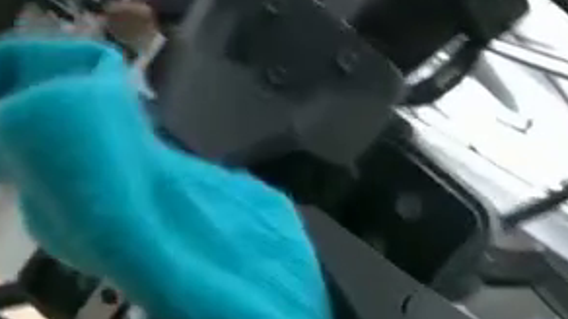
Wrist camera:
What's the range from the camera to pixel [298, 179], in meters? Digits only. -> 0.168
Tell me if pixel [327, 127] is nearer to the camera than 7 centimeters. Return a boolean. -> false
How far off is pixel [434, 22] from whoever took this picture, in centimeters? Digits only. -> 18.2
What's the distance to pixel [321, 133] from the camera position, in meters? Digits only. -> 0.164
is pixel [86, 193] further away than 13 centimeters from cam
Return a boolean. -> false
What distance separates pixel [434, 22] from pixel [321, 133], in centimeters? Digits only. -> 5.0
